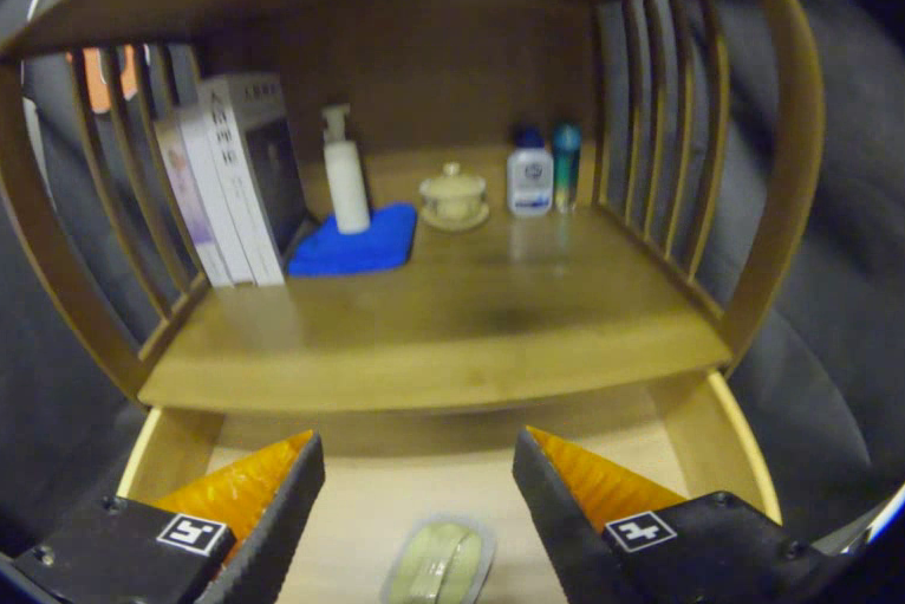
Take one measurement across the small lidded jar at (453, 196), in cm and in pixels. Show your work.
Real span ≈ 7.8 cm
Opposite edges: (421, 200), (486, 194)
Span in the image = √((486 - 421)² + (200 - 194)²) = 65 px
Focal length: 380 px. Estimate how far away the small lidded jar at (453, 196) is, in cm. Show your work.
Depth = focal length × real span / span in the image = 380 × 7.8 / 65 = 45.6 cm
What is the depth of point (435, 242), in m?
0.438
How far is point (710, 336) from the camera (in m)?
0.252
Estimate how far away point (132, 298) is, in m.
0.907
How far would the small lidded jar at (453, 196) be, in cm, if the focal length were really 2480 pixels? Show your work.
Depth = focal length × real span / span in the image = 2480 × 7.8 / 65 = 297.6 cm
